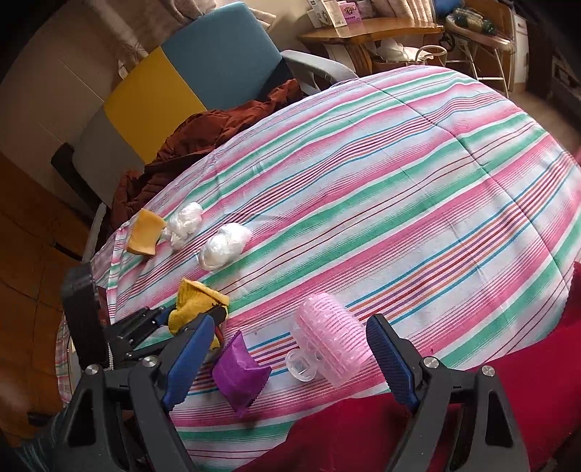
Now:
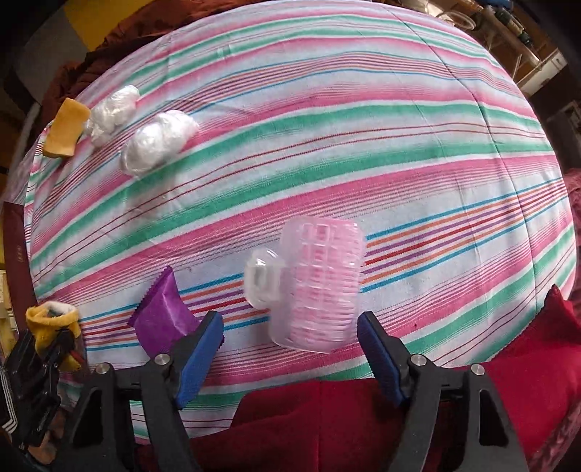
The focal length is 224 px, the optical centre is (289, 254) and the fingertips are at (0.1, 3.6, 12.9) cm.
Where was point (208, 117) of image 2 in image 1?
[257, 225]
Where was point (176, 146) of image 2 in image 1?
[238, 249]
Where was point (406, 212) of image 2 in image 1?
[406, 263]
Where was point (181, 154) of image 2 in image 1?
[242, 255]
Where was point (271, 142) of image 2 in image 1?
[302, 238]
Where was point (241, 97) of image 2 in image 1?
[277, 207]
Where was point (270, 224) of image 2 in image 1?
[308, 295]
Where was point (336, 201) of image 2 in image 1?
[351, 270]
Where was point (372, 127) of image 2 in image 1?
[371, 205]
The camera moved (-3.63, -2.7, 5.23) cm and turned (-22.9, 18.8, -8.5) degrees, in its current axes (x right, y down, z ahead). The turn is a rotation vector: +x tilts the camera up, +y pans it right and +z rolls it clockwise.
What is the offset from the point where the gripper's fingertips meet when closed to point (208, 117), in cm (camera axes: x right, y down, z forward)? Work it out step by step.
In image 1: (257, 225)
Lens distortion: too large to triangulate
Estimated depth ≈ 15.1 cm
Right of the camera ≈ -6.7 cm
Down from the camera ≈ -11.3 cm
From the fingertips = (right, down, depth) - fingertips = (-6.7, -11.3, 15.1) - (0.1, 3.6, 12.9) = (-6.8, -14.9, 2.2) cm
If I closed now, would that point be between the fingertips? no
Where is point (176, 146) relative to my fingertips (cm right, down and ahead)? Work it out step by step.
In image 1: (238, 249)
Lens distortion: too large to triangulate
Estimated depth ≈ 13.6 cm
Right of the camera ≈ -8.3 cm
Down from the camera ≈ -8.0 cm
From the fingertips = (right, down, depth) - fingertips = (-8.3, -8.0, 13.6) - (0.1, 3.6, 12.9) = (-8.4, -11.6, 0.7) cm
If I closed now, would that point be between the fingertips? no
